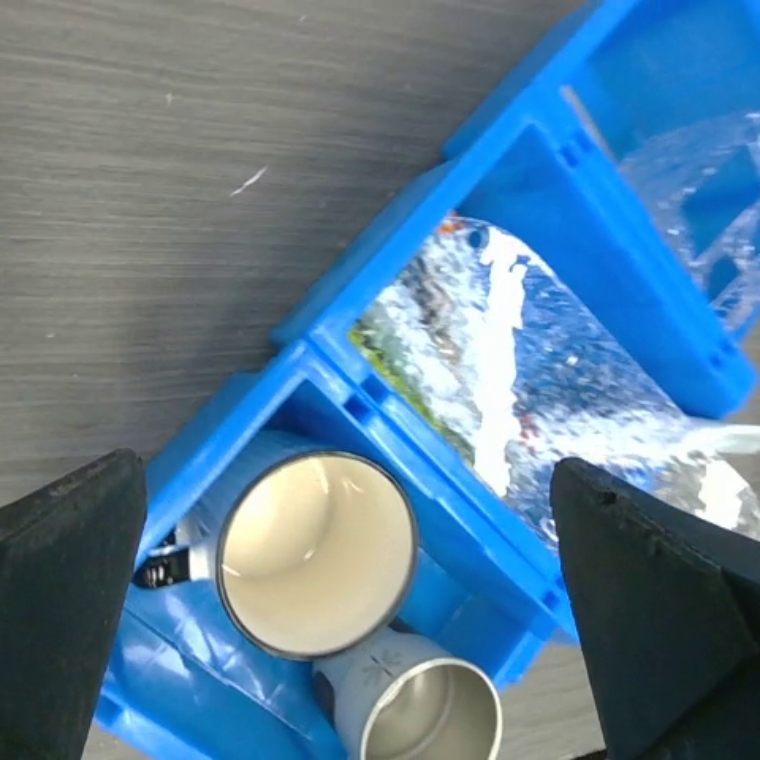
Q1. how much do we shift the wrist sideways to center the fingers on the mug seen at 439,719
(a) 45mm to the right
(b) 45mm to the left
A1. a

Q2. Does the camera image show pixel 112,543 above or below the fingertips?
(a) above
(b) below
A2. b

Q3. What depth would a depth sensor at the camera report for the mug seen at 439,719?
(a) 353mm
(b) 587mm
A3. a

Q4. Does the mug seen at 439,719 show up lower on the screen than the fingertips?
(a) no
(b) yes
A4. b

